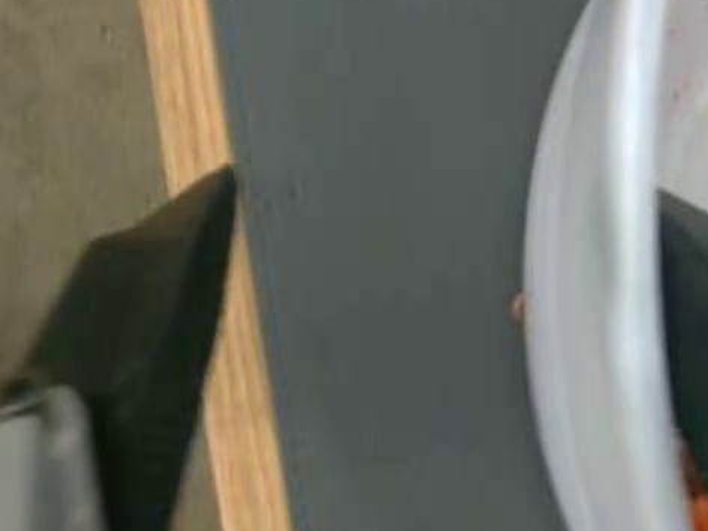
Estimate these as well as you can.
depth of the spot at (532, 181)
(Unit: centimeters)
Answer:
19.5 cm.
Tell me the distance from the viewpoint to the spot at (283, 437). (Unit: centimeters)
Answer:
18.6 cm.
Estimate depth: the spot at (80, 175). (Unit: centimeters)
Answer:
95.2 cm.
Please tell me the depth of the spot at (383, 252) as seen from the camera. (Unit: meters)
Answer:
0.190 m.
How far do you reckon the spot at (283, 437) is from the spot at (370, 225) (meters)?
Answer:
0.046 m.
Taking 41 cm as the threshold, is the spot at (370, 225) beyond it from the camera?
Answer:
No.
